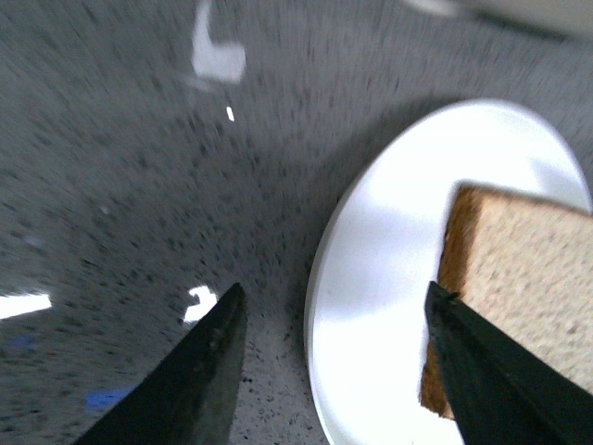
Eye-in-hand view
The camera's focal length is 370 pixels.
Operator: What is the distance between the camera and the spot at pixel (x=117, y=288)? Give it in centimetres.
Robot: 11.5 centimetres.
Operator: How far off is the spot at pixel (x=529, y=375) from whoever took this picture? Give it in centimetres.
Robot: 6.6 centimetres.
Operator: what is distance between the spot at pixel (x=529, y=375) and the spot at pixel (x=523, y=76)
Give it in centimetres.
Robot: 18.8 centimetres.
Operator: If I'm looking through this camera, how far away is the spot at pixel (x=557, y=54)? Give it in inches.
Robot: 8.3 inches.
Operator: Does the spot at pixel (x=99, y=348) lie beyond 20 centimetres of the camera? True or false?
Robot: False.
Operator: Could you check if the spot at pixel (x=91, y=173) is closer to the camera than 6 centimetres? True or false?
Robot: False.
